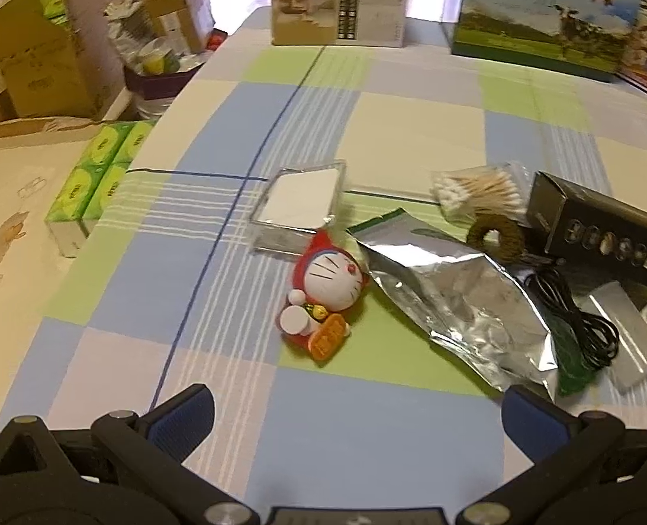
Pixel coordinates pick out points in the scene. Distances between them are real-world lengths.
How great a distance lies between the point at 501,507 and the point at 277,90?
0.503 metres

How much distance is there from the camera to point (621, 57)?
51.7 centimetres

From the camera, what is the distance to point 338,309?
27.7 cm

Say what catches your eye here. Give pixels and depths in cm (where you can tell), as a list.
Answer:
- clear box (303, 204)
- black cable (578, 313)
- brown ring (496, 237)
- foil pouch (457, 295): 27.4 cm
- black box (605, 234): 26.9 cm

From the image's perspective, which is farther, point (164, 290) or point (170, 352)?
point (164, 290)

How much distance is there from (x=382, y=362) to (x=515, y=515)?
226 millimetres

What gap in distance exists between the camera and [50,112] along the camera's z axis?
98.4 centimetres

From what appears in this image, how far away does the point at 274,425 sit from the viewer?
0.252 metres

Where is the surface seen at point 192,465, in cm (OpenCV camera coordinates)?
(-8.0, 11.9, 23.5)

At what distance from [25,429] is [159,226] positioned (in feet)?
0.984

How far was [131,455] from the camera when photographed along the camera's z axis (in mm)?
75

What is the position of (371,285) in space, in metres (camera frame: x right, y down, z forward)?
(0.034, 0.017, 0.318)

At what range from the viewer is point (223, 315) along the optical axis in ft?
0.996

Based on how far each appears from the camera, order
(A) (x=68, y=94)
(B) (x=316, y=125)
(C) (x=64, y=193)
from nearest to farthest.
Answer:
(B) (x=316, y=125), (C) (x=64, y=193), (A) (x=68, y=94)

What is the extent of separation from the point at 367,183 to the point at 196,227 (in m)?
0.154

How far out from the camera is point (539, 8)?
48.5 cm

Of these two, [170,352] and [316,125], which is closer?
[170,352]

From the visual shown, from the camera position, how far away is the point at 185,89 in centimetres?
49.8
